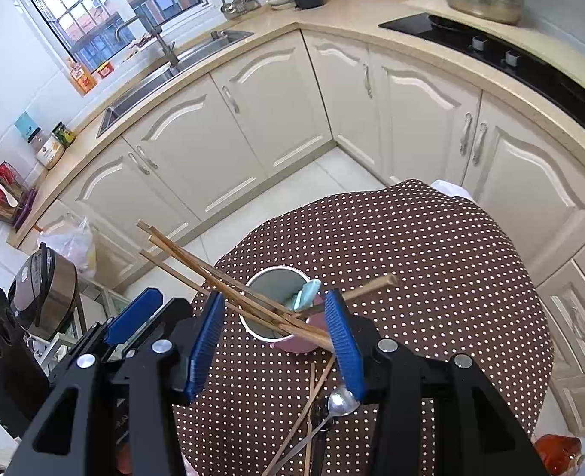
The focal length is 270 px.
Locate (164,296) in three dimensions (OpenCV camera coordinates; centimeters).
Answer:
(-68.8, 32.2, 128.9)

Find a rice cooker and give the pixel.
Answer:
(46, 290)

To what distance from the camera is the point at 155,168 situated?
1.005m

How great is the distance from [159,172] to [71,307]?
0.683 metres

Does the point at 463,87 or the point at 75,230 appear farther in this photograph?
the point at 75,230

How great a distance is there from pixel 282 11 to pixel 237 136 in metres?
0.749

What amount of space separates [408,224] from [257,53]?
92.2cm

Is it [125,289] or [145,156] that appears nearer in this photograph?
[145,156]

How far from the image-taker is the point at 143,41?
2.824 feet

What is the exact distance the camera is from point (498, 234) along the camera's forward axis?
0.316m

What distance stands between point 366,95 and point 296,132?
0.486 metres

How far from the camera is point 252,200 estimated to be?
4.715 feet

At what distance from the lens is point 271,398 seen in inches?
11.82

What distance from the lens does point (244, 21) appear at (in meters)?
1.080

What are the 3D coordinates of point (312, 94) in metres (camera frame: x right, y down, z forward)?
(0.105, -0.684, 1.139)

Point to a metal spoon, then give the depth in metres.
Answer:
(340, 402), 0.269 metres

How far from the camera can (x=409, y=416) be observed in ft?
0.165

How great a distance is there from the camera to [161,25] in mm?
978

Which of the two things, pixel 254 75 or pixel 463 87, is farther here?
pixel 254 75
